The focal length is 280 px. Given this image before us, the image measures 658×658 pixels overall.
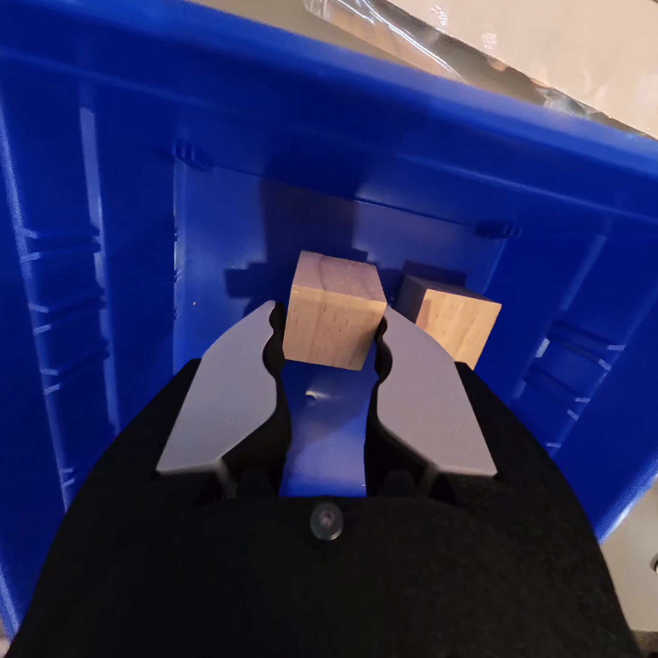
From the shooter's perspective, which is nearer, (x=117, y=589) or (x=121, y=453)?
(x=117, y=589)

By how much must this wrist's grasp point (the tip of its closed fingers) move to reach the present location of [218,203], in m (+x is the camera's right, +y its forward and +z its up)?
(-0.058, 0.003, 0.056)

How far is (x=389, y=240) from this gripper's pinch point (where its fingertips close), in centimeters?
5.4

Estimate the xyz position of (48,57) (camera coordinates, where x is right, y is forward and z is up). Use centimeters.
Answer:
(-6.2, 6.1, 6.0)

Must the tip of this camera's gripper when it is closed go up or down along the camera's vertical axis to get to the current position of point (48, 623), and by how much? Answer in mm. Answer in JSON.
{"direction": "down", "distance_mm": 53}

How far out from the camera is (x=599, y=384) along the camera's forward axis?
0.11 meters

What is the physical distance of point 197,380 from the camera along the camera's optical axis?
82mm

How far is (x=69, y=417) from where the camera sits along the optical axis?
0.357 ft

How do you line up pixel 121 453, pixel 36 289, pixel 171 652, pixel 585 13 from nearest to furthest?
pixel 171 652 < pixel 121 453 < pixel 36 289 < pixel 585 13

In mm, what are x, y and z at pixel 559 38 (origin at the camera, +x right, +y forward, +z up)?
(107, 127, 134)

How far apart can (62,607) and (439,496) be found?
0.224 feet

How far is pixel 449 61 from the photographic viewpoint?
13.1cm

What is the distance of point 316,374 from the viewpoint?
18.7cm

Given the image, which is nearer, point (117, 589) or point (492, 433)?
point (117, 589)

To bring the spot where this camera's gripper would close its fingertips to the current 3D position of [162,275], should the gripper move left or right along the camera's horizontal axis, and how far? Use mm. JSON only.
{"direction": "left", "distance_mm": 88}

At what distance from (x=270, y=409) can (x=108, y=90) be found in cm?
9.4

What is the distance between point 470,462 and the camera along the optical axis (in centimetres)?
6.2

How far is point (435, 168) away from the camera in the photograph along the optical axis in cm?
8.1

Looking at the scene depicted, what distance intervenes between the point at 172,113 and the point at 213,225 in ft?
0.24

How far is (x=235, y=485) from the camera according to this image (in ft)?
0.21

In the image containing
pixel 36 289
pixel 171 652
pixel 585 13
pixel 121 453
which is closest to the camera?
pixel 171 652

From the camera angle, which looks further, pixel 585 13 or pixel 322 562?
pixel 585 13

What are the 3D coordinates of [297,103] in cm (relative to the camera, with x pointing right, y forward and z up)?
(-0.7, 6.1, 5.0)

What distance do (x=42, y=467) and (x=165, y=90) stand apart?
0.434ft

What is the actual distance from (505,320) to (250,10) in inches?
7.50

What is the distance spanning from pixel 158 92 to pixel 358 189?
80 mm

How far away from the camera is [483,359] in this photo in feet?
0.53
